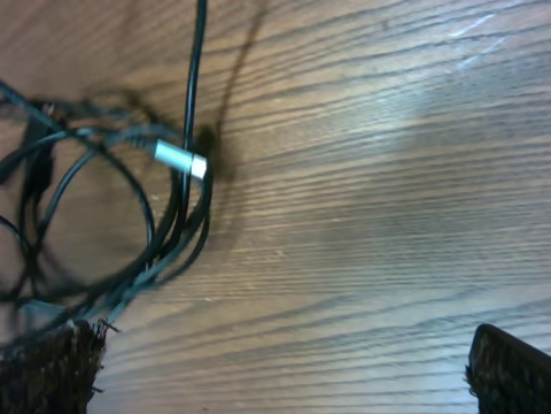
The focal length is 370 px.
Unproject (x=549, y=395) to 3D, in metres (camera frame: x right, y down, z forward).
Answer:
(0.050, 0.034, 0.066)

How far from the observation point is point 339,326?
0.229 m

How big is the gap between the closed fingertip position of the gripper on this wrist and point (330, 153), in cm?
13.4

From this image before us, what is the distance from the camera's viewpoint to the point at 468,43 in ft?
0.563

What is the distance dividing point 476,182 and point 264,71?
13.0 cm

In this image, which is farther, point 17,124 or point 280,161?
point 17,124

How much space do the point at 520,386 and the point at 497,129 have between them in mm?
138

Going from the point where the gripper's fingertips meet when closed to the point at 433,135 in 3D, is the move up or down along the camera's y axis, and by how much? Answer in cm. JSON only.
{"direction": "up", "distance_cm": 7.1}

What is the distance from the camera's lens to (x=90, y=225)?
0.967 feet

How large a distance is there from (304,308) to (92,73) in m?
0.217

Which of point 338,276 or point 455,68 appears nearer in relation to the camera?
point 455,68

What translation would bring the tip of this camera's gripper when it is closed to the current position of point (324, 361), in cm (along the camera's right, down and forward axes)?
(2.8, 6.5, 14.4)

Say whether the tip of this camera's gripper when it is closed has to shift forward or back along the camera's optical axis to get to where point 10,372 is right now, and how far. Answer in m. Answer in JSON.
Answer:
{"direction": "back", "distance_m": 0.028}

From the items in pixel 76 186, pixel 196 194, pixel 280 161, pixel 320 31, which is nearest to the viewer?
pixel 320 31

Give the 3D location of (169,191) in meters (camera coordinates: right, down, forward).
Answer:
(-0.072, -0.011, 0.258)

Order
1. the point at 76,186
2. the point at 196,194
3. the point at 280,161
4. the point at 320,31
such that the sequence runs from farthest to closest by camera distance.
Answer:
the point at 76,186 → the point at 196,194 → the point at 280,161 → the point at 320,31

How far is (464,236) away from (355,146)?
0.074 meters

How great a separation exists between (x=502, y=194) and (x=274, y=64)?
0.139m

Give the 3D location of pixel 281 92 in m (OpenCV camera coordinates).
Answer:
(0.004, -0.065, 0.212)

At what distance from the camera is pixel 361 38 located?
7.49 inches

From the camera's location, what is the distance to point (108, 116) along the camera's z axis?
0.265m

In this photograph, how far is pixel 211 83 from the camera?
0.750 feet

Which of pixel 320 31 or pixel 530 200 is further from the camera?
pixel 320 31

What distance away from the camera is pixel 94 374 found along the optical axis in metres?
0.093

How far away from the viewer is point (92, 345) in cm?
9.1

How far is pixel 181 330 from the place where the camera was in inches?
11.03

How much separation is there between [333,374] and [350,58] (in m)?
0.191
